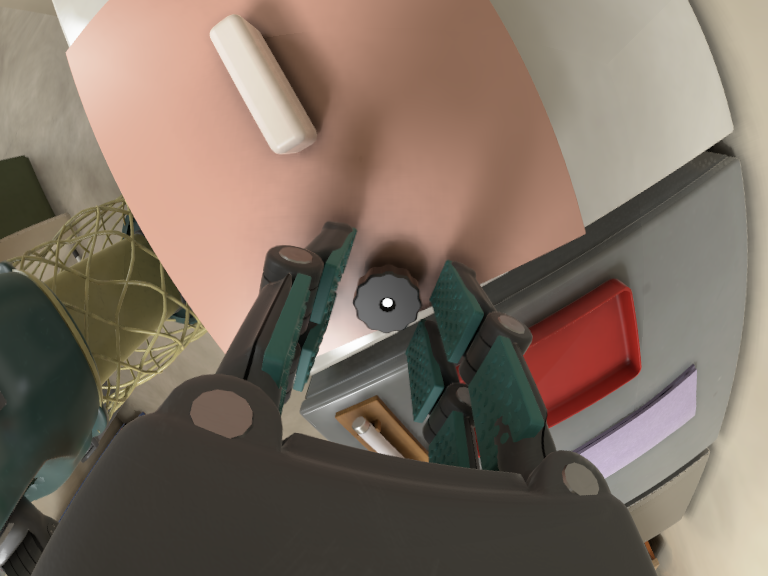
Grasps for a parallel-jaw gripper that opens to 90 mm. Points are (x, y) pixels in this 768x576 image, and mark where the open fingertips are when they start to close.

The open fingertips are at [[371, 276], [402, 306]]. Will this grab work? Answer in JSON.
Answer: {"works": false, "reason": "too_narrow"}

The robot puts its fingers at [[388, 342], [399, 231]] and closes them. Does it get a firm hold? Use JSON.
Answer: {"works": true}

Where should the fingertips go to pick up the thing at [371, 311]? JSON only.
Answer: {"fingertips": [[331, 290], [443, 290]]}

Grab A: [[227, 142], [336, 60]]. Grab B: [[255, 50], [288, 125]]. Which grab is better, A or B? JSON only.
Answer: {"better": "A", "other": "too_narrow"}

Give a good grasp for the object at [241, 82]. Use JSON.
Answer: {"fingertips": [[235, 112], [311, 62]]}

